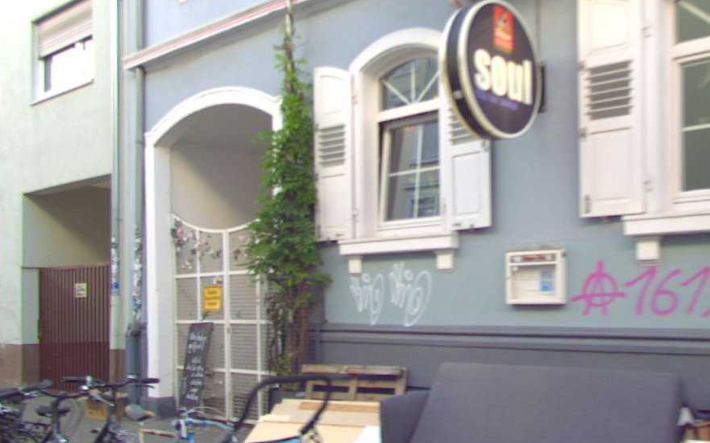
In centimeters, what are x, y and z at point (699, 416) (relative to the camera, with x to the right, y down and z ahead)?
(227, 124, 500)

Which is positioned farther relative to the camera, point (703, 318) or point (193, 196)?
point (193, 196)

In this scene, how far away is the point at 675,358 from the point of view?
5.40m

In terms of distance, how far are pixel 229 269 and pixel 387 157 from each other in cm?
277

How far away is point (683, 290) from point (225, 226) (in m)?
7.23

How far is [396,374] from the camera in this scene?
7.08 m

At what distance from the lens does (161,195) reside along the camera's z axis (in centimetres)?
1062

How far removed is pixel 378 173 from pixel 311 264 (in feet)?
3.63

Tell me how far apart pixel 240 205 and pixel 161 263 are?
1.58 m

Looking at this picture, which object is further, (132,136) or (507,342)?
(132,136)

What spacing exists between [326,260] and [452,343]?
1905 millimetres

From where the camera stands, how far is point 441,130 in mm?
7190

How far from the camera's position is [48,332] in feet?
44.3

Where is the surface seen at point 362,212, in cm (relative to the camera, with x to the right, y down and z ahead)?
(9, -8, 786)

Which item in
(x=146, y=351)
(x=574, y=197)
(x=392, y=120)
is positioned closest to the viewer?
(x=574, y=197)

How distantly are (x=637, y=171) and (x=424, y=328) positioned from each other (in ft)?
7.80

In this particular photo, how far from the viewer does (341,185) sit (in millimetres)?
8043

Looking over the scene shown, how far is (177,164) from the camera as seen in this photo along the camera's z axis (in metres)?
11.0

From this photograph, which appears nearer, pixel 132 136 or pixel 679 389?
pixel 679 389

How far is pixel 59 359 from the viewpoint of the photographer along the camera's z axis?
12938 mm

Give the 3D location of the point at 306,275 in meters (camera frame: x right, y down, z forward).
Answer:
(-0.47, 0.53, 8.05)

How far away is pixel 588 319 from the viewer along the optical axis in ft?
19.8

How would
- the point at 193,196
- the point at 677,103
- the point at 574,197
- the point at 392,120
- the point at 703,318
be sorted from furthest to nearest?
the point at 193,196, the point at 392,120, the point at 574,197, the point at 677,103, the point at 703,318
